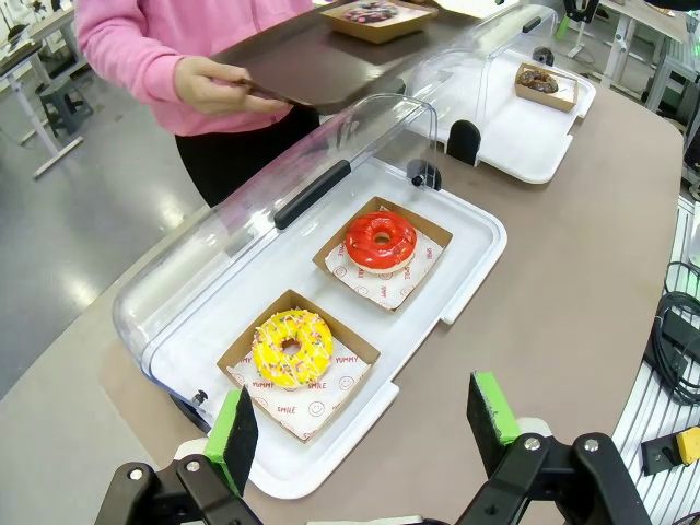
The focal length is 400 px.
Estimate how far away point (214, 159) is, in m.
0.83
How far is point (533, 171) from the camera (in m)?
0.60
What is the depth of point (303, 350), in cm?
43.0
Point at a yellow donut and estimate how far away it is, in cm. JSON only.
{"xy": [302, 327], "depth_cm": 44.4}
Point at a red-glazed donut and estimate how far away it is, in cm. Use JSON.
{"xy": [380, 240], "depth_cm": 51.9}
